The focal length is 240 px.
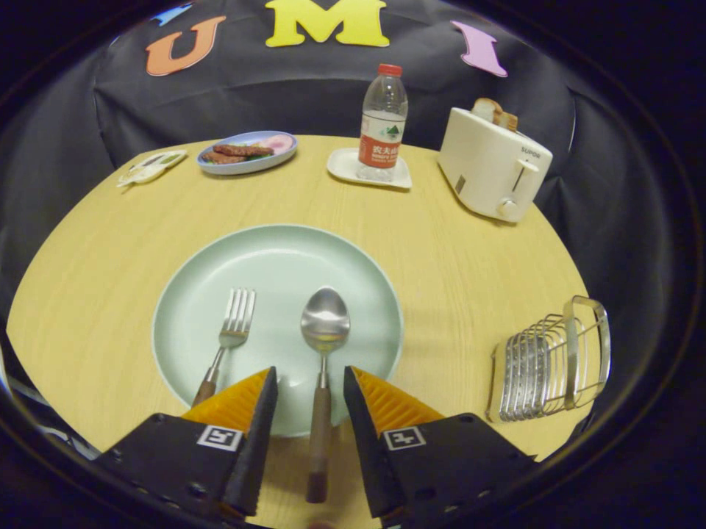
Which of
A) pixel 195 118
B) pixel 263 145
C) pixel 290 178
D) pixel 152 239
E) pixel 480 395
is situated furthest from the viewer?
pixel 195 118

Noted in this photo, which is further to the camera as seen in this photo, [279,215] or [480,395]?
[279,215]

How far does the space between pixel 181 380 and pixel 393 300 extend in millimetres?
185

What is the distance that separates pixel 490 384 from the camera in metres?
0.165

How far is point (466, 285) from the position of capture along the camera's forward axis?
246 millimetres

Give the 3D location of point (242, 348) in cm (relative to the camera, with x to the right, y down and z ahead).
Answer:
(-8.6, 7.8, 16.3)

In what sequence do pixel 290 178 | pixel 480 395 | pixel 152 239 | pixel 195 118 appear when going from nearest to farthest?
1. pixel 480 395
2. pixel 152 239
3. pixel 290 178
4. pixel 195 118

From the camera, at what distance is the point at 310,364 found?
0.165 m

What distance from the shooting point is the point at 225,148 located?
359 millimetres

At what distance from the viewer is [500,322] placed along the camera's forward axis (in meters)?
0.214

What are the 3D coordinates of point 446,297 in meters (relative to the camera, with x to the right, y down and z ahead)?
(0.098, 0.038, 0.230)

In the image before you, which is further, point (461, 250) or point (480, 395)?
point (461, 250)

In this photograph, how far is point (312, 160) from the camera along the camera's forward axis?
420mm

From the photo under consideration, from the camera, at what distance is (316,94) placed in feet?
1.613

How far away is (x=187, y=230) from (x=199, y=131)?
59.4 cm

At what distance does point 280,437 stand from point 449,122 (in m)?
0.572

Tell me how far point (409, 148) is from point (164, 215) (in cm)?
56.7

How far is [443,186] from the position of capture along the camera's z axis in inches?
15.87

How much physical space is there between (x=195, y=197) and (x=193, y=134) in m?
0.506

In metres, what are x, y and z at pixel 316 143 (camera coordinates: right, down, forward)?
(-0.074, -0.329, 0.487)

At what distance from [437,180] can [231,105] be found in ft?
2.086

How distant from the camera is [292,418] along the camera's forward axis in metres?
0.128

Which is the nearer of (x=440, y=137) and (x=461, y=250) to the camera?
(x=461, y=250)
